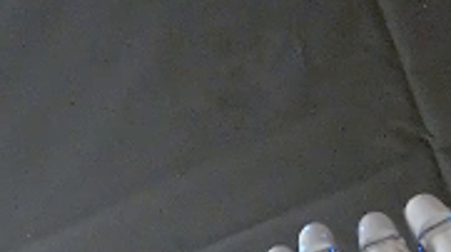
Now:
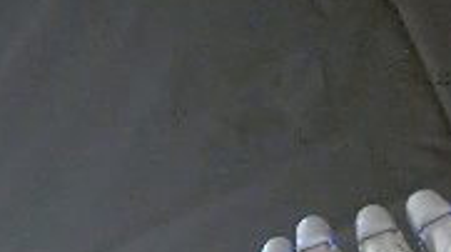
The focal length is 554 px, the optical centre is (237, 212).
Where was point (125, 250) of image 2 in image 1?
[108, 213]
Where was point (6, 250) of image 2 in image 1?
out of view
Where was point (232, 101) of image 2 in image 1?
[216, 76]
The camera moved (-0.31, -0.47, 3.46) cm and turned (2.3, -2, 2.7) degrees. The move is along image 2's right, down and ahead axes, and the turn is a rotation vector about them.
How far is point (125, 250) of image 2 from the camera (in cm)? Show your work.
Same point in image 1: (108, 213)
Lens distortion: small
Without the rotation = (108, 213) rotated by (-2.3, 2, -2.7) degrees = (129, 241)
Shift in y = 241 − 250 = -9 px, too small to triangulate
Estimated depth ≈ 60.8 cm
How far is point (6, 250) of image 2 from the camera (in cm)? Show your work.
Same point in image 1: out of view, so can't triangulate
Estimated depth ≈ 67.6 cm
